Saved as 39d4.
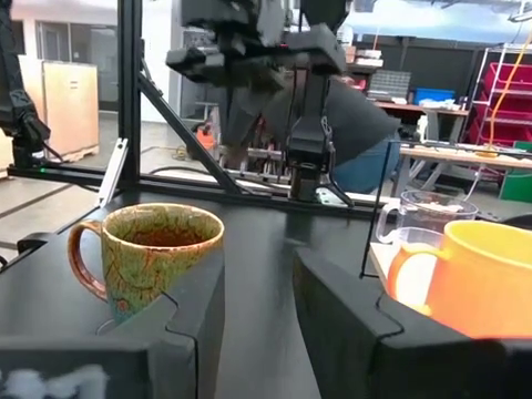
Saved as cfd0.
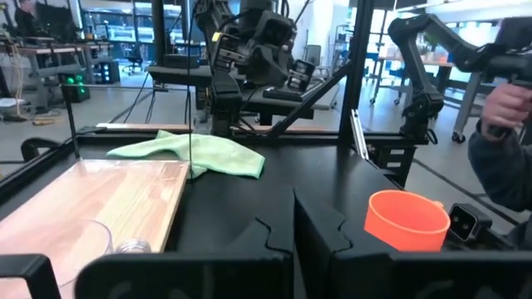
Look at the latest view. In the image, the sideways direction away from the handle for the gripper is right.
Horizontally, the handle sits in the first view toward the left.
